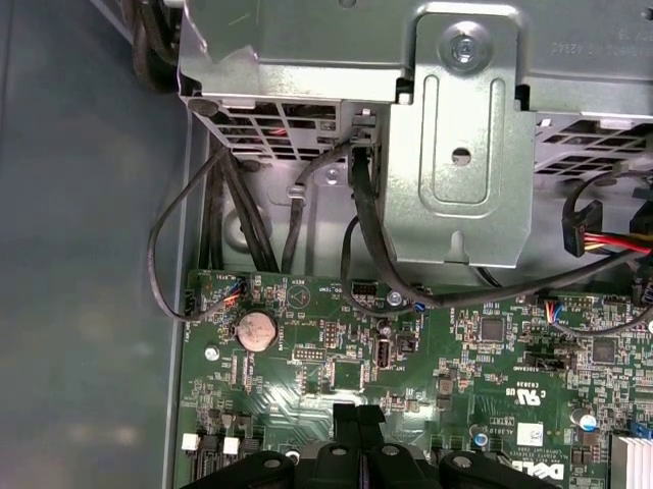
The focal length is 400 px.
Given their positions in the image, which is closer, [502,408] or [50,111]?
[50,111]

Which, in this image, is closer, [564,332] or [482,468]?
[482,468]

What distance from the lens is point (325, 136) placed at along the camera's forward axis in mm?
177

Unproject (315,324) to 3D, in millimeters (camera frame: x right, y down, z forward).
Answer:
(-6, 39, 213)

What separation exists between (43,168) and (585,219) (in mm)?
197

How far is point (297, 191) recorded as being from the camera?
0.227 meters

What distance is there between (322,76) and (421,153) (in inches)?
1.68

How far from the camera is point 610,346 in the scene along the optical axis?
8.16 inches

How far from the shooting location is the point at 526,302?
209mm

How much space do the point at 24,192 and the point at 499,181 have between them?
13.8 centimetres

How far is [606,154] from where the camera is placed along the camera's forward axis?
0.175 meters

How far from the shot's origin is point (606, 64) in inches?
5.23

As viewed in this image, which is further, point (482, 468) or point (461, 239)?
point (461, 239)

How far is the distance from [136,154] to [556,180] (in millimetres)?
216

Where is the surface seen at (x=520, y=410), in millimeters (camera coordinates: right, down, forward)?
(101, 84, 208)

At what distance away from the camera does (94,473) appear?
14.4 centimetres

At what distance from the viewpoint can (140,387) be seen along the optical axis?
176 millimetres

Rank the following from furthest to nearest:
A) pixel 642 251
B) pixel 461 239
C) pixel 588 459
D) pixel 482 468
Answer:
1. pixel 588 459
2. pixel 642 251
3. pixel 461 239
4. pixel 482 468

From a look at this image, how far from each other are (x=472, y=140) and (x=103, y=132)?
125 millimetres

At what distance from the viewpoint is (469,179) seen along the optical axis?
132 mm

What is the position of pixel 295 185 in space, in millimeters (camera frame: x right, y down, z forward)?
(-17, -36, 226)

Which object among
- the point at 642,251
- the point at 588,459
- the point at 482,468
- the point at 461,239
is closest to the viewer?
the point at 482,468

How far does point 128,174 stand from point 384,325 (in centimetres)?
13.5
